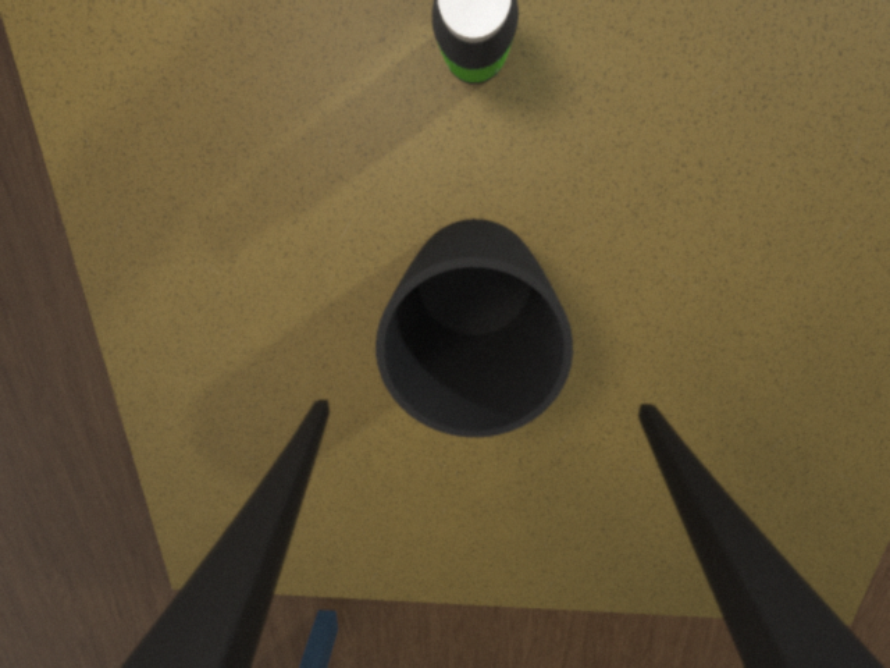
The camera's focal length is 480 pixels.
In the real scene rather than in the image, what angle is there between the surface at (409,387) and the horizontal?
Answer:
90 deg
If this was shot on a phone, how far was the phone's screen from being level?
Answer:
23 deg
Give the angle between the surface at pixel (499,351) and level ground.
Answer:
88 deg
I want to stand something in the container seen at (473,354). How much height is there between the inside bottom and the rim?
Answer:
13.5 centimeters
